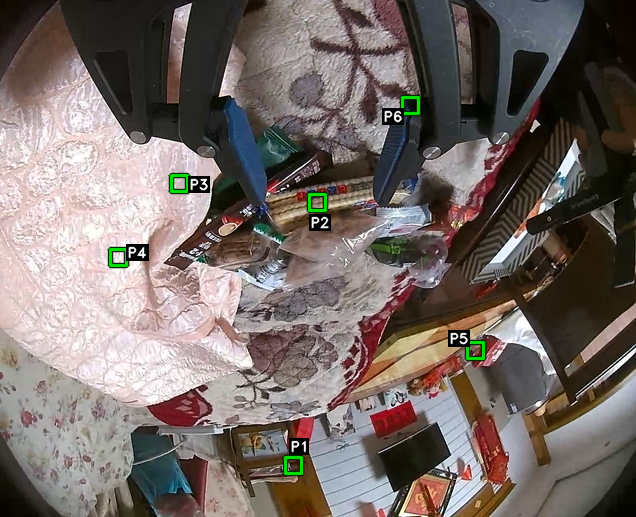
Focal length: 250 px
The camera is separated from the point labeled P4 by 5.1 in.
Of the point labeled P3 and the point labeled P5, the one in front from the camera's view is the point labeled P3.
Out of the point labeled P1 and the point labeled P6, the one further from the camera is the point labeled P1.
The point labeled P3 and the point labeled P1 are 59.5 in apart.
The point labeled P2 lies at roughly 6.6 in from the camera.
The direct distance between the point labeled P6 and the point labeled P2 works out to 4.4 in.
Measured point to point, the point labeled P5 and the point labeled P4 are 65.4 in apart.
